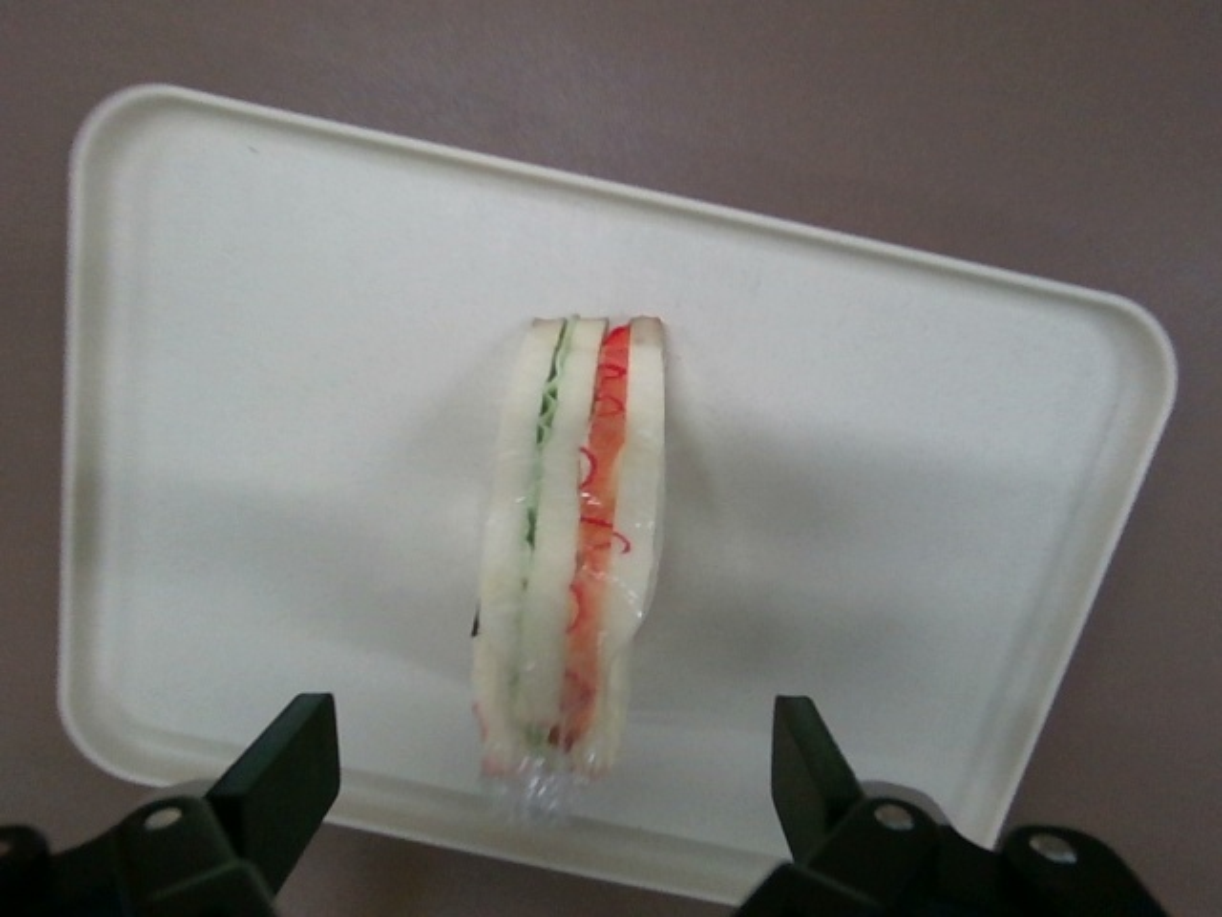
The breadth of the tray at pixel (249, 344) is about 0.270 metres.
Along its longest axis, the tray at pixel (249, 344) measures 0.384 metres.
A straight line from the tray at pixel (249, 344) to the sandwich at pixel (569, 583) would be 0.158 metres long.
Comparing the sandwich at pixel (569, 583) and the tray at pixel (249, 344), the more distant object is the tray.
